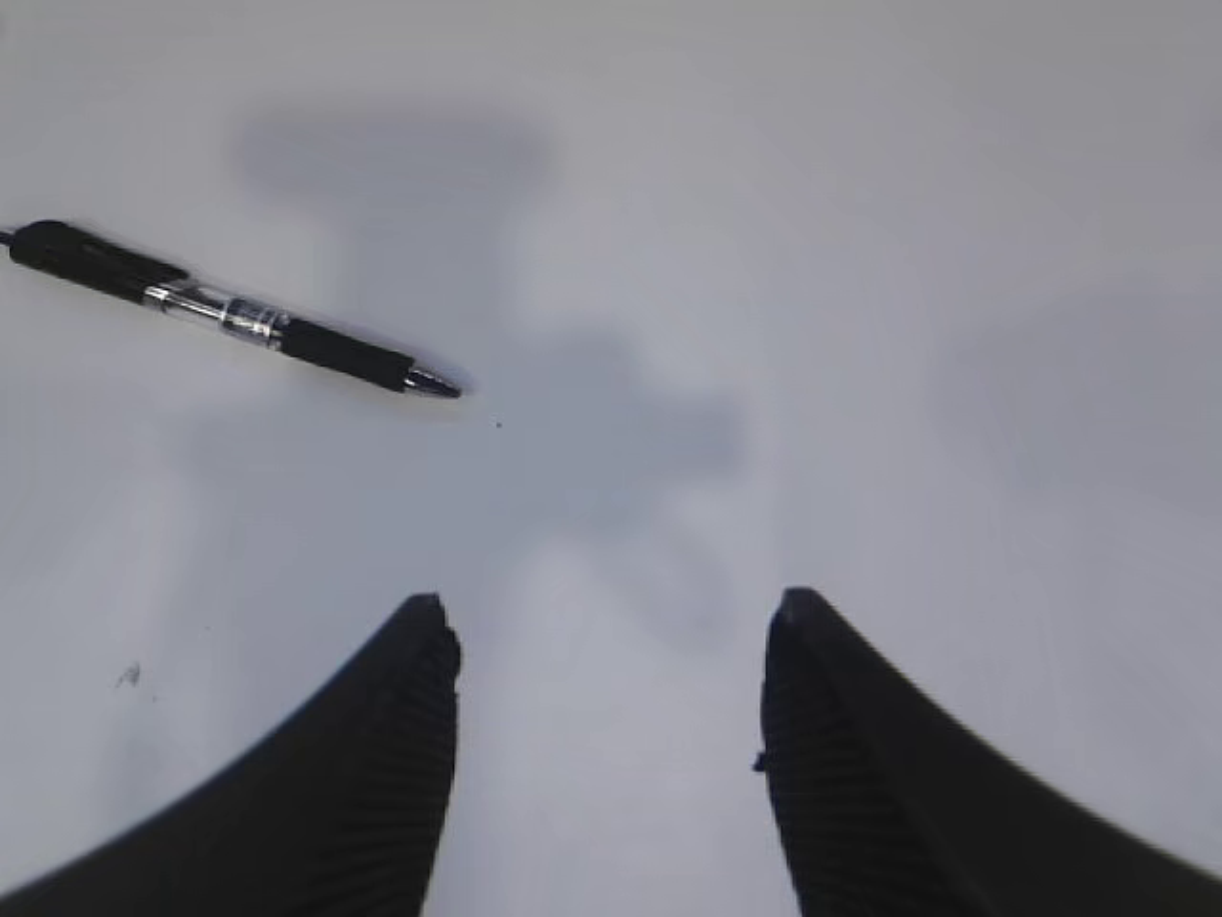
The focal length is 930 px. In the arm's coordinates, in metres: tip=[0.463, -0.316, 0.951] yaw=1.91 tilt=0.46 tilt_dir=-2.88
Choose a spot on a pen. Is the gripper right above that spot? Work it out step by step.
Pen: pixel (48, 247)
Where the gripper would land: (574, 523)
Error right in the picture ≈ -0.156 m
Error up in the picture ≈ 0.085 m
Picture right, in the arm's axes = (cos(yaw), sin(yaw)) = (cos(1.91), sin(1.91)) = (-0.333, 0.943)
Picture up, in the arm's axes = (-sin(yaw), cos(yaw)) = (-0.943, -0.333)
Move = error right · picture right + error up · picture up = -0.156 · (-0.333, 0.943) + 0.085 · (-0.943, -0.333) = (-0.028, -0.175) m
New position = tip + move = (0.463, -0.316) + (-0.028, -0.175) = (0.435, -0.491) m
Length of the move = √((-0.028)² + (-0.175)²) = 0.177 m
Lined up (within 0.02 m)? 0.177 ≥ 0.02, so no
